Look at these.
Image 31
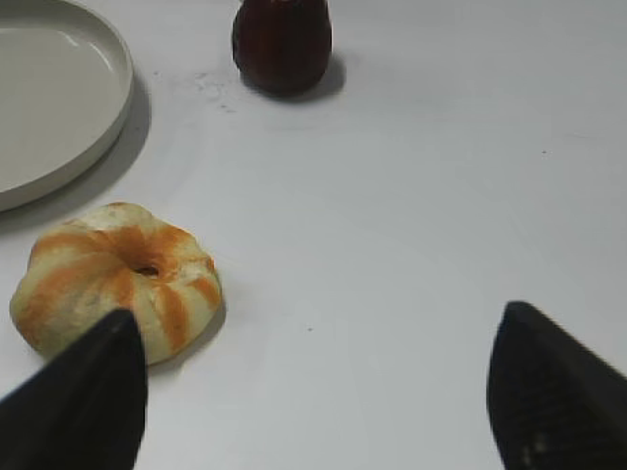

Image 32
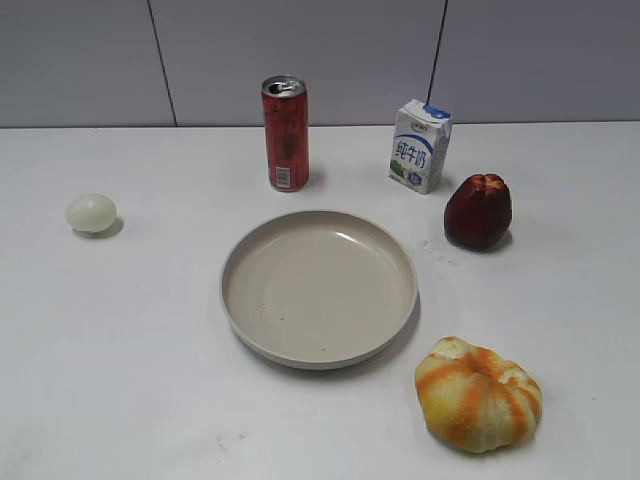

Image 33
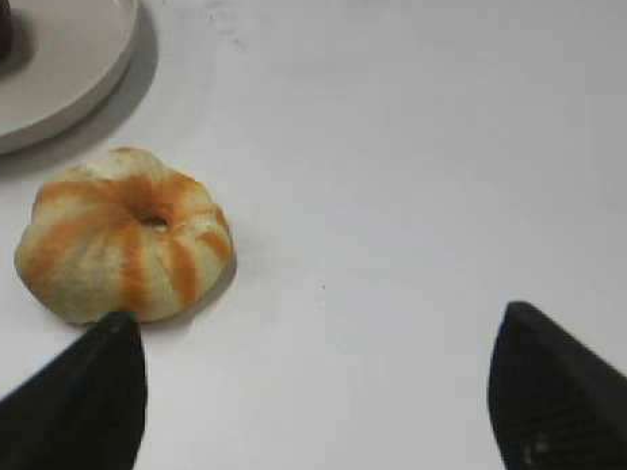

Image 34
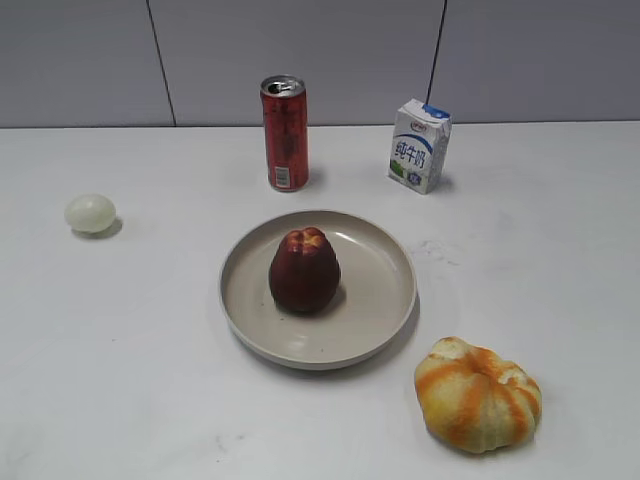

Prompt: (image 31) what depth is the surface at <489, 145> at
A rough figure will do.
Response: Judging by eye, the surface at <489, 145> is 457 mm from the camera.

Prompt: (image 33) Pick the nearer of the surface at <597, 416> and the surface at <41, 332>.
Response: Weighing the surface at <597, 416> against the surface at <41, 332> for camera distance, the nearer is the surface at <597, 416>.

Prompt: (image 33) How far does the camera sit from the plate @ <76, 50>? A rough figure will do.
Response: From where the picture was taken, the plate @ <76, 50> is about 445 mm away.

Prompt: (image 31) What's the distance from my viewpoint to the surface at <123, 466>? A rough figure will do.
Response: The camera is separated from the surface at <123, 466> by 110 mm.

